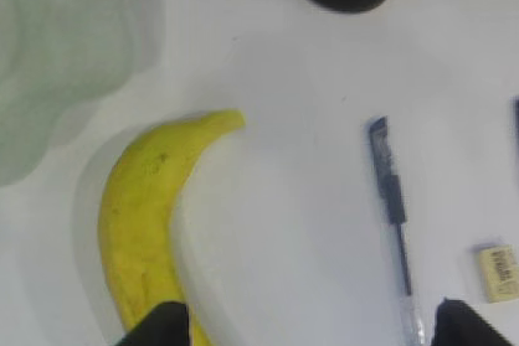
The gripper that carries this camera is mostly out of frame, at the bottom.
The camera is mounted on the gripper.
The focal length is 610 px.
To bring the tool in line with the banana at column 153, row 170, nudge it left.
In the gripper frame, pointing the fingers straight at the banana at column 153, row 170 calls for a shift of 76 mm to the left and 28 mm down.
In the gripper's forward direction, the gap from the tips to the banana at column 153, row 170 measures 181 mm.
